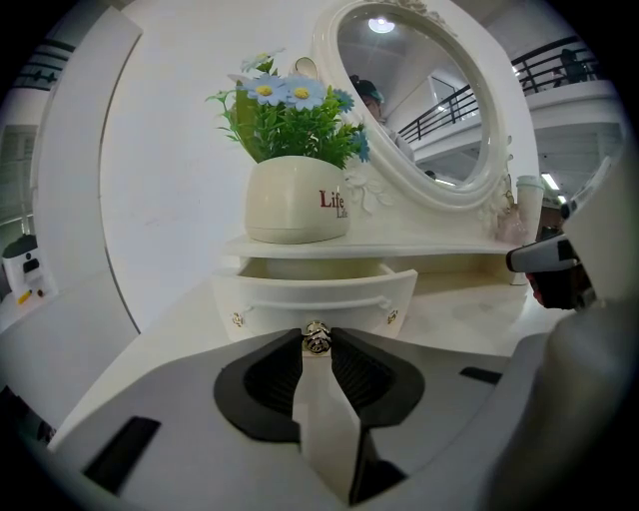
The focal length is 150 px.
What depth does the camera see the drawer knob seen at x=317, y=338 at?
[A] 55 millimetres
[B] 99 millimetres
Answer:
[B]
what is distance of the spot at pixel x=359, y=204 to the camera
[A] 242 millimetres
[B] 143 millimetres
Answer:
[A]
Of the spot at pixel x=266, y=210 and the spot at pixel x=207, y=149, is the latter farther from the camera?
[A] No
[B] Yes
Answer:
[B]
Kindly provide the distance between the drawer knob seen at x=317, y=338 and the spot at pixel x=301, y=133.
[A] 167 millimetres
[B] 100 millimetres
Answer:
[A]
